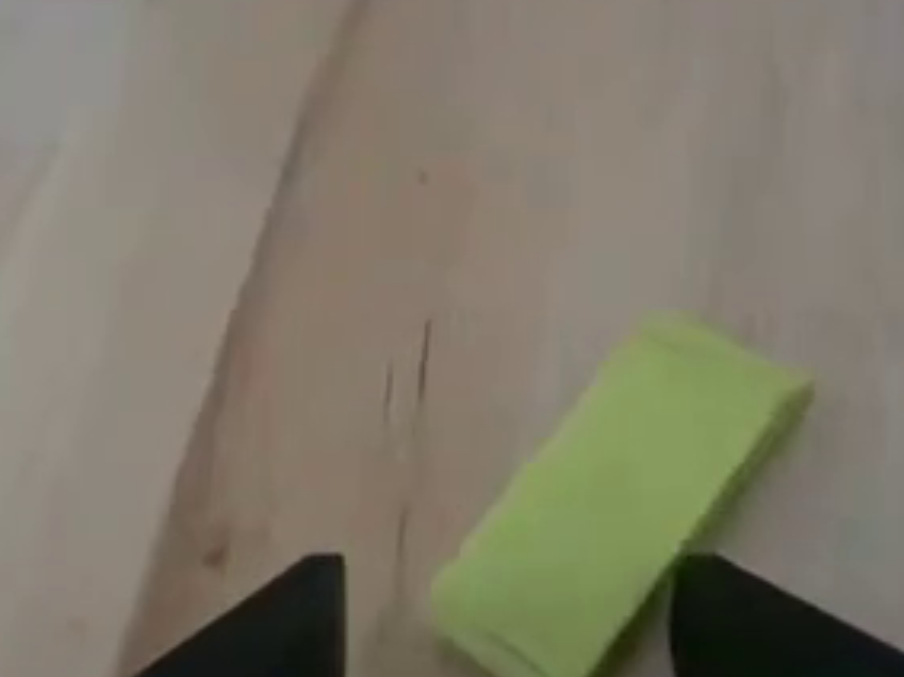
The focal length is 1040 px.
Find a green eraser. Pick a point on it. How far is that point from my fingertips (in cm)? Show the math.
Where the fingertips would meet: at (527, 616), depth ~ 11.0 cm
Green eraser: at (685, 413), depth ~ 12.3 cm
Forward = object depth - fingertip depth = 12.3 - 11.0 = 1.3 cm
Right of the fingertips ~ 2.0 cm
Down from the fingertips ~ -2.2 cm
Straight-line distance = sqrt(forward**2 + right**2 + down**2) = sqrt(1.3**2 + 2.0**2 + (-2.2)**2) = 3.2 cm
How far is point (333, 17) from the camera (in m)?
0.181
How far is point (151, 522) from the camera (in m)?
0.141
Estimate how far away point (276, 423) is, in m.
0.143
